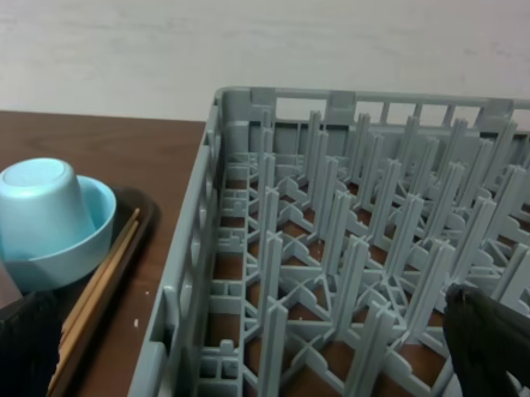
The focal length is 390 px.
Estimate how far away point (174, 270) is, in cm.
17.7
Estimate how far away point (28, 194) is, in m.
0.272
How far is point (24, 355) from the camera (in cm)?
8.2
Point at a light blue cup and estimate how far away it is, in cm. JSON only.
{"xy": [46, 223], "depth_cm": 28.1}
